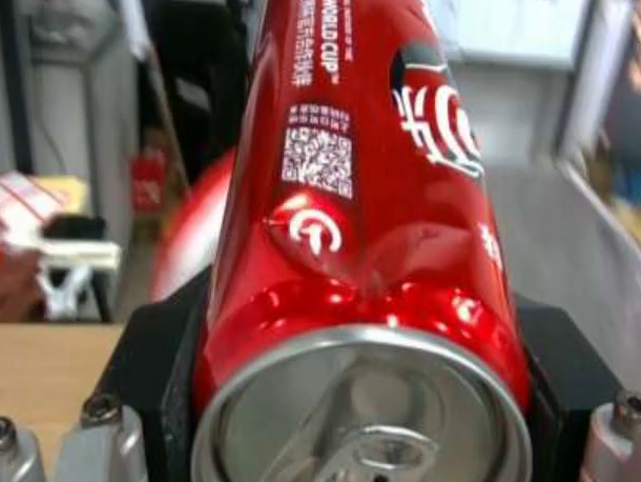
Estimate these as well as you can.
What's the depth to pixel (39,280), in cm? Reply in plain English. The camera sees pixel (39,280) at a depth of 98.9 centimeters.
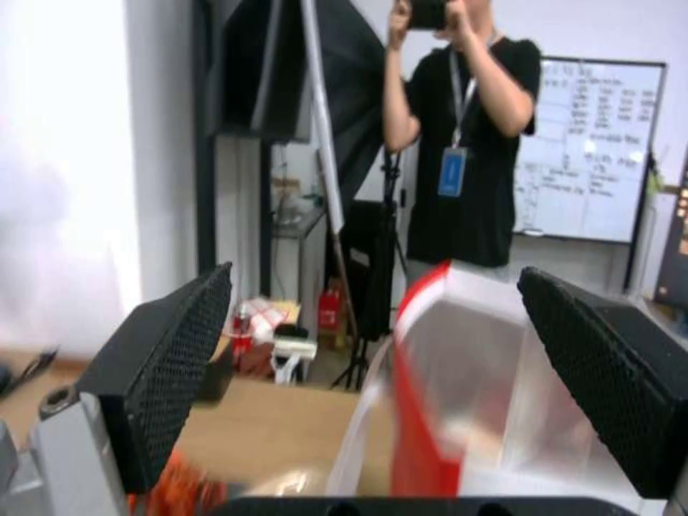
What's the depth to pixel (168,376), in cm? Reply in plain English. The camera sees pixel (168,376) at a depth of 7.7 centimeters.
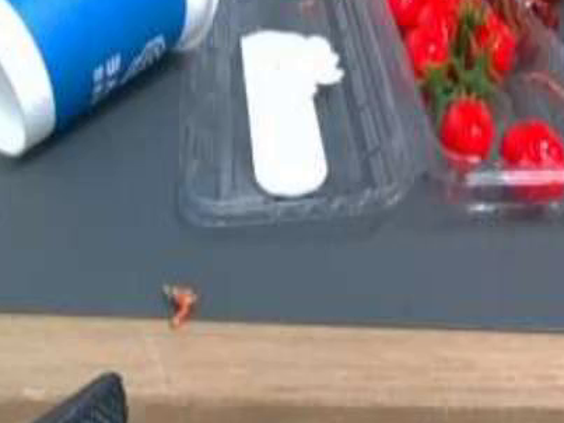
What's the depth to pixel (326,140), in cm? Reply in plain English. The camera sees pixel (326,140) at a depth of 34.7 centimeters.
